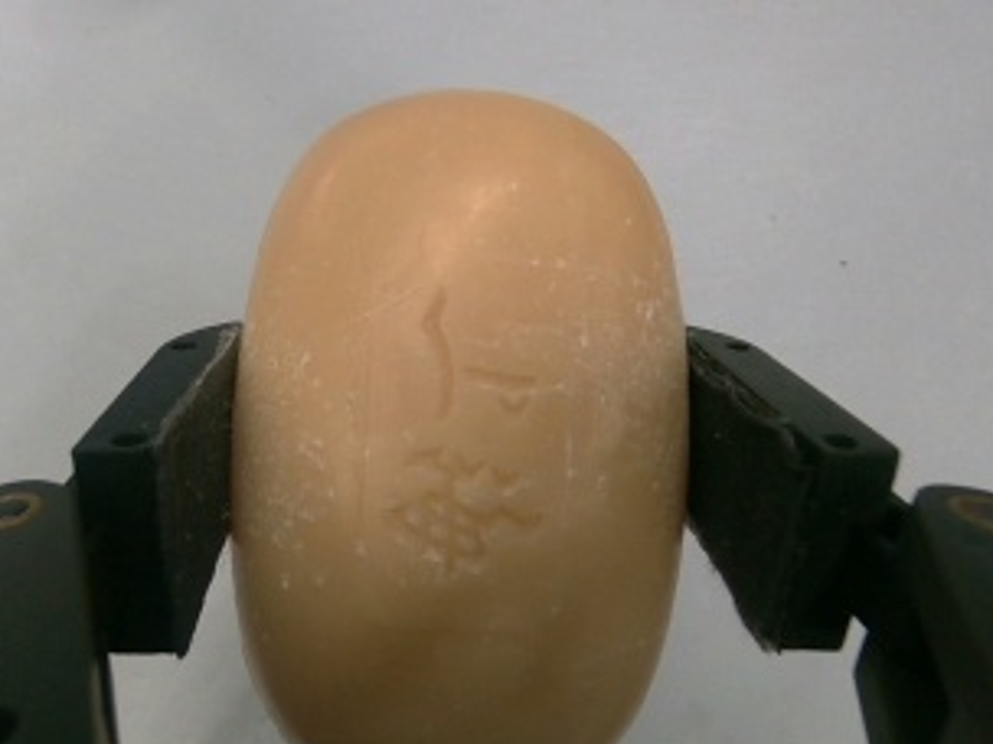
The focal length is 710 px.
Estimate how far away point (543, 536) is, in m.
0.08
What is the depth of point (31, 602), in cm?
6.0
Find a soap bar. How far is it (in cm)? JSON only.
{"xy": [458, 468], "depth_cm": 8.0}
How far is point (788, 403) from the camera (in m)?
0.08
